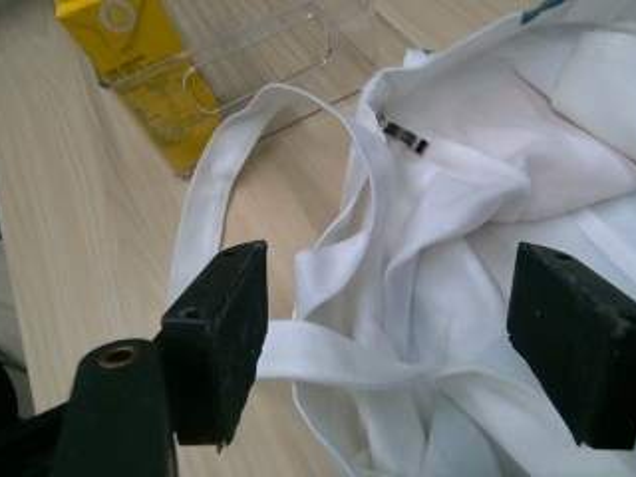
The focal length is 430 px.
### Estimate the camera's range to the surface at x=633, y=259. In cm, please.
Approximately 19.7 cm.

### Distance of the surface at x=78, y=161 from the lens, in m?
0.306 m.

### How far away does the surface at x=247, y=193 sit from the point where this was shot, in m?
0.264 m.

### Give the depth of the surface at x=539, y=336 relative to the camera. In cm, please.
Roughly 8.5 cm.

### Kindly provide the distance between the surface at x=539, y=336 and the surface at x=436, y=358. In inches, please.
It's about 4.3 in.

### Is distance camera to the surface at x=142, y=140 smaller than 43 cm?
yes

